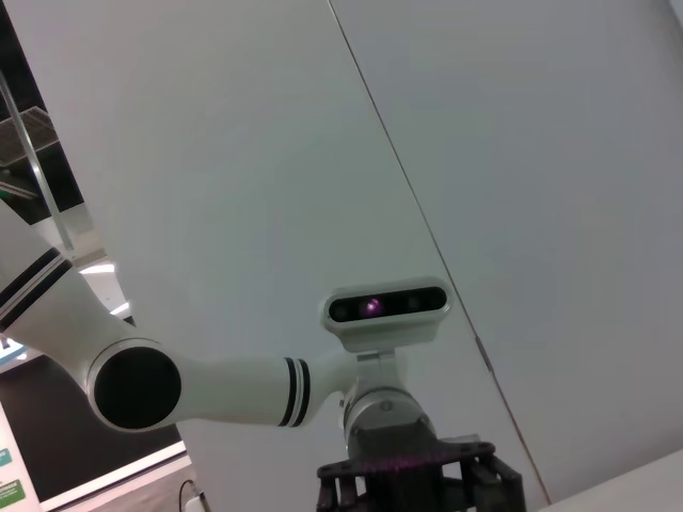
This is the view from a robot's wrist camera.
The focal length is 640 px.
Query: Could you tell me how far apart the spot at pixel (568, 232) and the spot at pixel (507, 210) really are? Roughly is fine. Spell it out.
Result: seventy-nine millimetres
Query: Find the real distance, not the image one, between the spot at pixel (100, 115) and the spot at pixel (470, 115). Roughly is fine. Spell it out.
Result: four hundred eighty-five millimetres
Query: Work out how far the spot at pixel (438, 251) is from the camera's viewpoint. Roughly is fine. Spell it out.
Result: eight hundred twenty-three millimetres
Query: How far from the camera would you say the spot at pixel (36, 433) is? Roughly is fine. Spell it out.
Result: one thousand four hundred thirty-seven millimetres
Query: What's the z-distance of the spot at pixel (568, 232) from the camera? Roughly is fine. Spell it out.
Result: eight hundred fourteen millimetres
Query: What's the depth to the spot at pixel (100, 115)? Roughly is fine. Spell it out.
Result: eight hundred sixty-four millimetres
